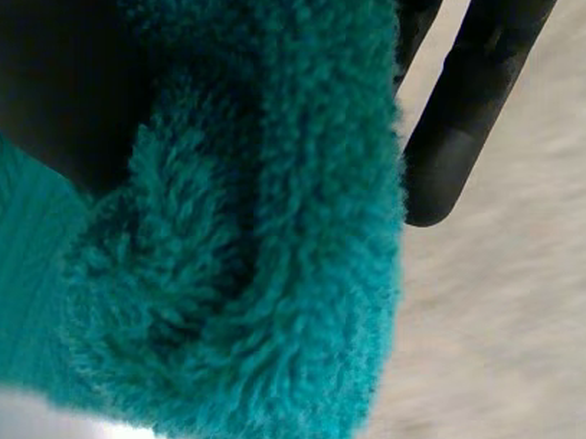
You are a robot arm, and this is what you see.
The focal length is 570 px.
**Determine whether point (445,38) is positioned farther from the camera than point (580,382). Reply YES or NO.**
YES

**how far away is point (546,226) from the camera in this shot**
547 mm, roughly.

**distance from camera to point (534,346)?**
The camera is 533 mm from point (534,346).

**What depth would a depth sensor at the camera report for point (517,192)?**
That's 560 mm.

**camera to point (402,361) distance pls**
Close to 568 mm.

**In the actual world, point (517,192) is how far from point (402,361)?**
That's roughly 198 mm.

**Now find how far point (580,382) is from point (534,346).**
Just about 46 mm.

